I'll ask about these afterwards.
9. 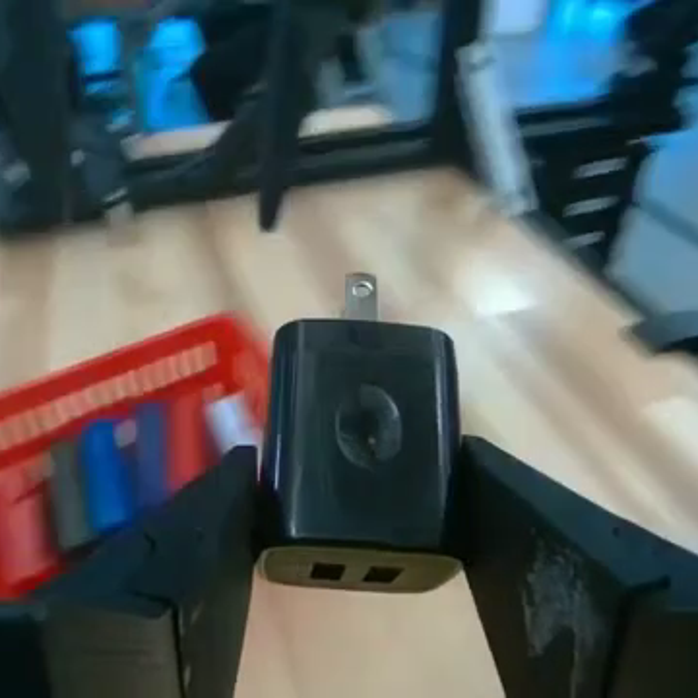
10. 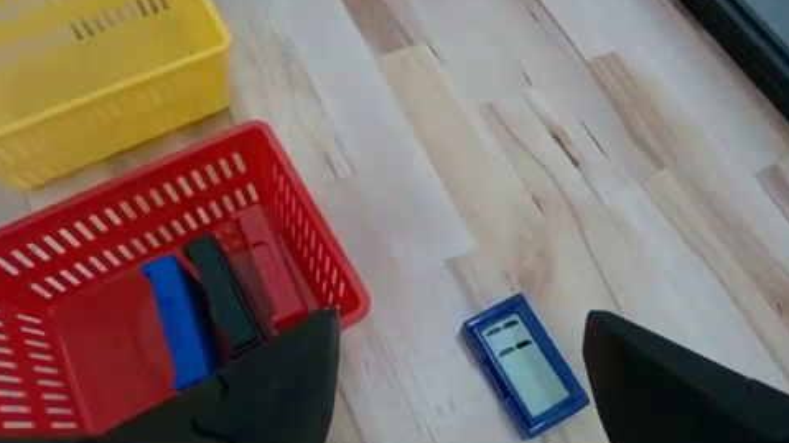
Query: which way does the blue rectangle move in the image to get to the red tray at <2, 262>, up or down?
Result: up
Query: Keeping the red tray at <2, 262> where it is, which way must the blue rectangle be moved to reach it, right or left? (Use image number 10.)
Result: left
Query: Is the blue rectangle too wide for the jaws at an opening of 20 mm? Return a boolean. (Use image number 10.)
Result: true
